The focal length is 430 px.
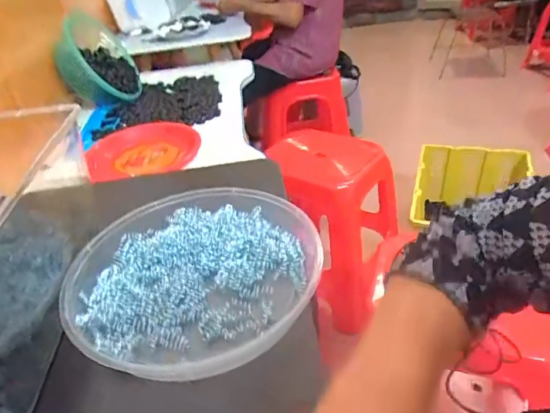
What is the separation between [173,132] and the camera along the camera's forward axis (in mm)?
919

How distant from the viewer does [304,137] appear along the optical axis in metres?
1.22

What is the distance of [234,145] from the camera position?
895 millimetres

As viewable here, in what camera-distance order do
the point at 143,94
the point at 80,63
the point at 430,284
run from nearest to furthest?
the point at 430,284 < the point at 80,63 < the point at 143,94

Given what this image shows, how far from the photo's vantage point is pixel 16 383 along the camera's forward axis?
32.5 centimetres

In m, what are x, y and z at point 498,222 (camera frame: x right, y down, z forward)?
(0.151, 0.010, 0.290)

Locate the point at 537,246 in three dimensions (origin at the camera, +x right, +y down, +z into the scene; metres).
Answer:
(0.162, 0.024, 0.265)

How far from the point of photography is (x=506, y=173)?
1.60 metres

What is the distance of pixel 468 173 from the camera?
1588 mm

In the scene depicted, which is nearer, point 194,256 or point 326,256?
point 194,256

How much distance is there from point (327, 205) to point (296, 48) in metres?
0.73

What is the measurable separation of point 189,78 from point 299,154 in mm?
404

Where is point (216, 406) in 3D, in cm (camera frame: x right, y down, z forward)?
(-4.8, 16.4, 35.1)

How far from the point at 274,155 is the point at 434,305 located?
38.11 inches

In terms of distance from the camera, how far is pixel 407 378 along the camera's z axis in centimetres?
24.1

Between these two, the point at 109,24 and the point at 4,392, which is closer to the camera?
the point at 4,392

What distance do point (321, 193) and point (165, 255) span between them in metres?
0.69

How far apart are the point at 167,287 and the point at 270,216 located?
0.437 ft

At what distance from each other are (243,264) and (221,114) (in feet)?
2.20

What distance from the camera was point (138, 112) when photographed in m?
1.12

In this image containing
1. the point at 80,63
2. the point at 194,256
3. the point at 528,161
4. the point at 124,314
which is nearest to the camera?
the point at 124,314

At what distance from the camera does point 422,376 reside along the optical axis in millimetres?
243
